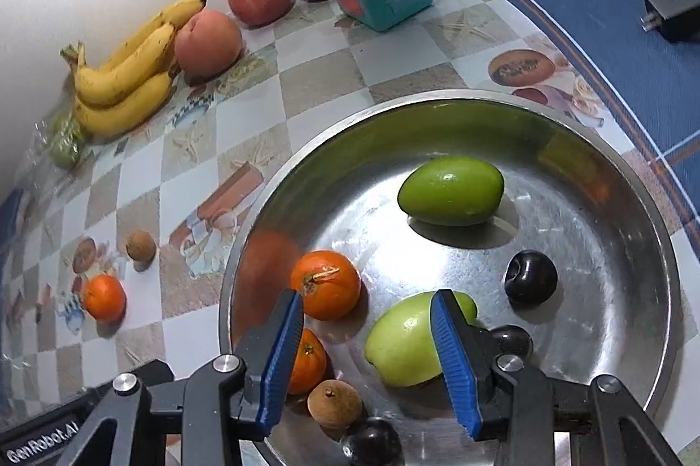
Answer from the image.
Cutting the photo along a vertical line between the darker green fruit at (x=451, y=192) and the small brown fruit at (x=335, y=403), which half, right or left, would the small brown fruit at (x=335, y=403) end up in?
Left
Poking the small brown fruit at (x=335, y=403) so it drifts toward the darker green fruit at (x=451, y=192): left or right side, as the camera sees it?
Left
